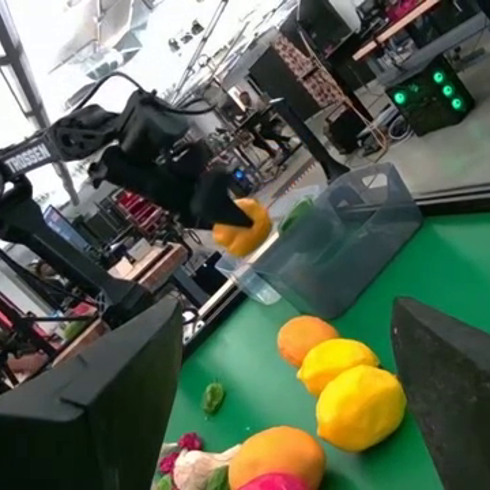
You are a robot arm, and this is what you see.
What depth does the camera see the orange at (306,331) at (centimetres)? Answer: 44.5 cm.
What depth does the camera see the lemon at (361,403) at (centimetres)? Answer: 31.2 cm.
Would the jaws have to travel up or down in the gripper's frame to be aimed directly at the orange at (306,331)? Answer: You'd move down.
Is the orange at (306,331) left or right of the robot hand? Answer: Right!
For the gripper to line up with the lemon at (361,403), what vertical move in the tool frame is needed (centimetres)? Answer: Move 15.9 cm down.
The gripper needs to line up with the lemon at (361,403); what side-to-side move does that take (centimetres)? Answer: Estimate: 7.1 cm right.
